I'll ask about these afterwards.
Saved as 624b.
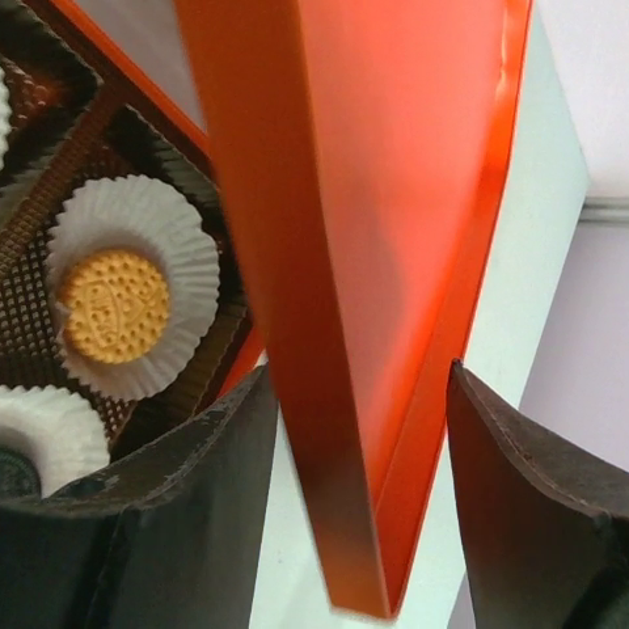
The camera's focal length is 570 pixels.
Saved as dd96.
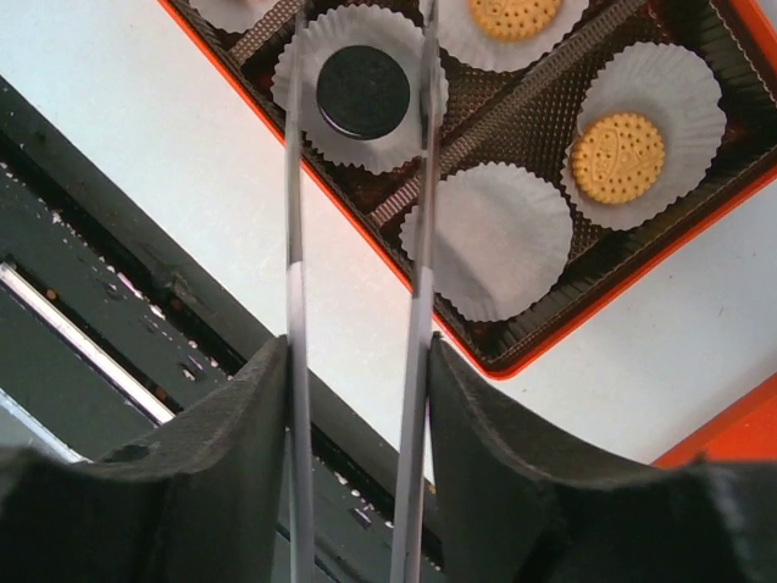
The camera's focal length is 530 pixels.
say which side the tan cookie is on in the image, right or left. right
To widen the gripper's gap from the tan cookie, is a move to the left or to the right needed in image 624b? right
